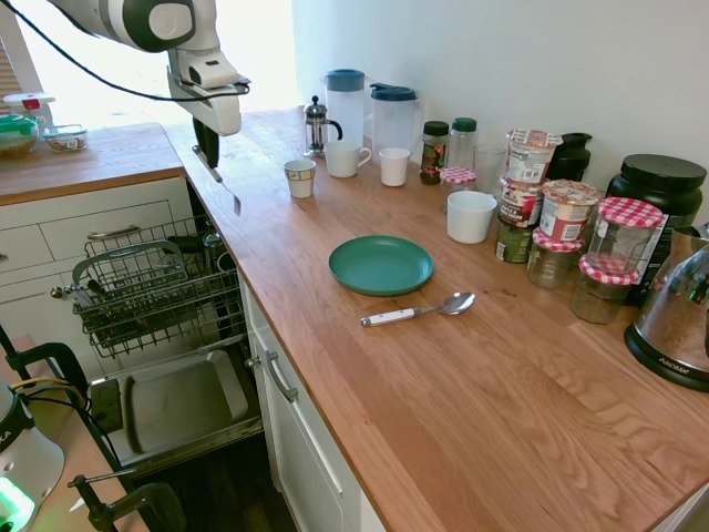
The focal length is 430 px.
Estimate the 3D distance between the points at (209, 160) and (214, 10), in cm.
25.6
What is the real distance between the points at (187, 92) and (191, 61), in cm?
8.9
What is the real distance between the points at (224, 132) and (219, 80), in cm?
8.1
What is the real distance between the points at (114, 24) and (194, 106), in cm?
18.3
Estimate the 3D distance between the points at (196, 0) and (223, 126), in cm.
18.0
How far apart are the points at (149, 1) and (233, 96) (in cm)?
17.0
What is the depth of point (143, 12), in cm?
57.3
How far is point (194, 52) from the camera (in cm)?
67.9
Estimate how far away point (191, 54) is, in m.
0.680
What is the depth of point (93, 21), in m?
0.608
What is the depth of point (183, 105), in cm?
78.9
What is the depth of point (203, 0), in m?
0.646
